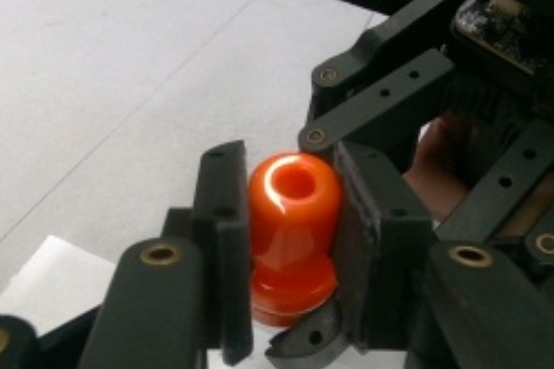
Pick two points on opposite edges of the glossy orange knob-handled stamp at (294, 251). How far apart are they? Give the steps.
Real span ≈ 3.7 cm
Opposite edges: (294, 154), (294, 321)
Apparent span = 321 − 154 = 167 px
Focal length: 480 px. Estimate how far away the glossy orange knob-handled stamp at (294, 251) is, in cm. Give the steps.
Depth = focal length × real span / apparent span = 480 × 3.7 / 167 = 10.6 cm
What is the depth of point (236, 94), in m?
0.289
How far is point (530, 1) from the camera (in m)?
0.116
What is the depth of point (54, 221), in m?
0.196
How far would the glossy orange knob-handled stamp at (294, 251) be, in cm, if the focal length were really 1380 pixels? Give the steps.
Depth = focal length × real span / apparent span = 1380 × 3.7 / 167 = 30.6 cm
